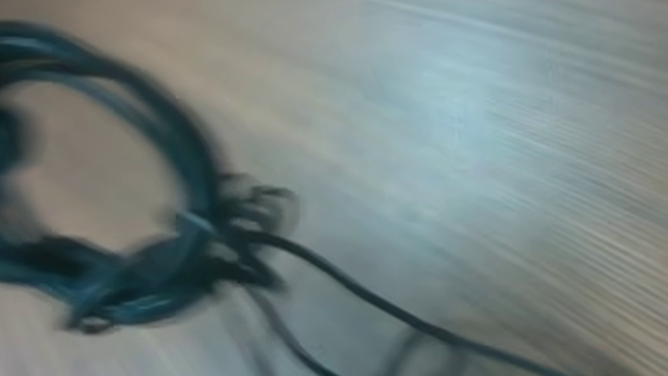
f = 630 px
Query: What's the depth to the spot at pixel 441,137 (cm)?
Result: Looks like 30.8cm.
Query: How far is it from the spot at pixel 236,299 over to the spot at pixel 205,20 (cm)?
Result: Straight line: 21.3cm.
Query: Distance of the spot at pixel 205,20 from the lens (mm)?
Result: Maybe 464mm.
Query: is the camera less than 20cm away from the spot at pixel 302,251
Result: no
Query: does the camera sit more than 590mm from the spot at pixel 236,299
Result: no
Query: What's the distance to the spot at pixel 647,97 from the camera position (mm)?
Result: The depth is 248mm.
